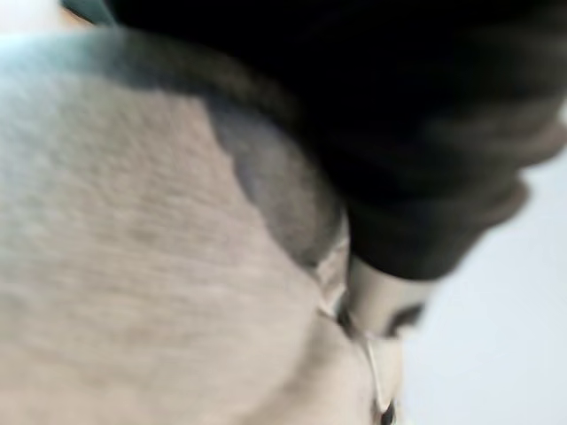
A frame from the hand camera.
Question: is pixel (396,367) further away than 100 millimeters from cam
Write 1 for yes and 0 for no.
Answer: 1

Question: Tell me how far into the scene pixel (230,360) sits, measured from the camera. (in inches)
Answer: The depth is 2.5 inches.

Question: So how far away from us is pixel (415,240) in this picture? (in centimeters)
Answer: 7.4 centimeters, roughly.

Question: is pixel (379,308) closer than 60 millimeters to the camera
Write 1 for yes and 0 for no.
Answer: 0

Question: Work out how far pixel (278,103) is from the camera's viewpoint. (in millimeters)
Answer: 63 millimeters from the camera.

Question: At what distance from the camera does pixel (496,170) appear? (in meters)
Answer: 0.056 meters, roughly.

